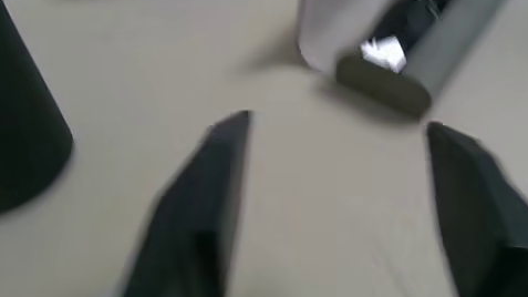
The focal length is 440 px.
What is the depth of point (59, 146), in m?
0.207
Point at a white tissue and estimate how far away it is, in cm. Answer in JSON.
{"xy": [385, 52], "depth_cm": 23.1}
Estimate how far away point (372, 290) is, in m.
0.175
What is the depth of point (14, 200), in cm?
19.3
